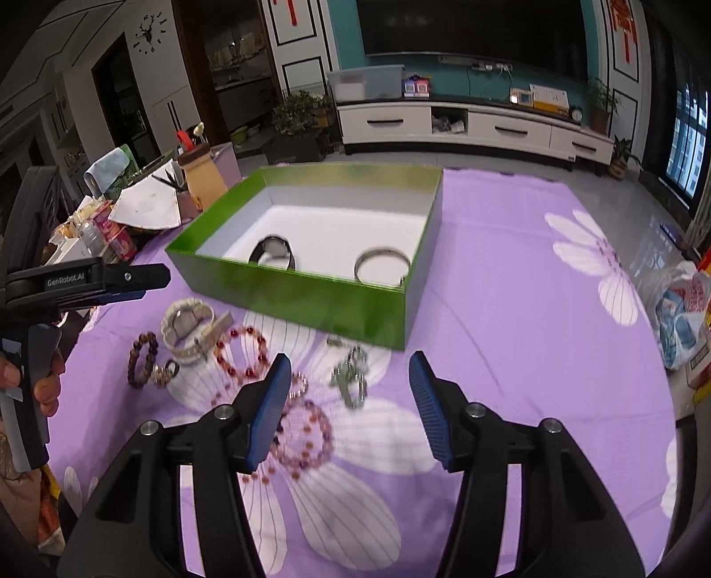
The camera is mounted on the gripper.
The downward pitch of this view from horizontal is 46 deg.
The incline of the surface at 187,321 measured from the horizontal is 89 deg.
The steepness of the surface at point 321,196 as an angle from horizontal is 89 deg.
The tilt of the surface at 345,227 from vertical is 89 deg.
